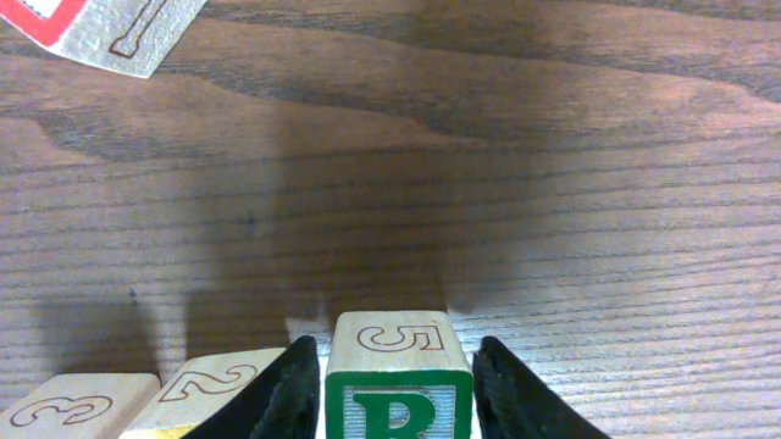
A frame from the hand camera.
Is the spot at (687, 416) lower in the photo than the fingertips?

yes

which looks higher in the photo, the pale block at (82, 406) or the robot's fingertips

the robot's fingertips

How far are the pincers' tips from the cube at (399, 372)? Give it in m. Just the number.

0.017

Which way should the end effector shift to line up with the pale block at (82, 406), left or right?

left

